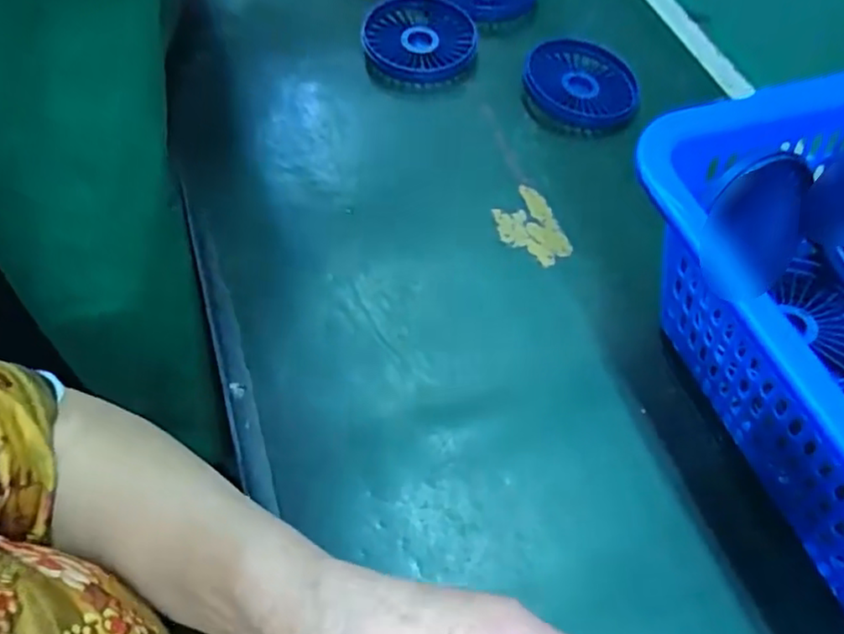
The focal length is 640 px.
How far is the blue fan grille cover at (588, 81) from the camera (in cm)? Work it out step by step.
Edges: (522, 86), (638, 86)
True span ≈ 9.2 cm
Span in the image = 638 - 522 = 116 px
Distance = focal length · true span / span in the image = 640 · 9.2 / 116 = 50.8 cm
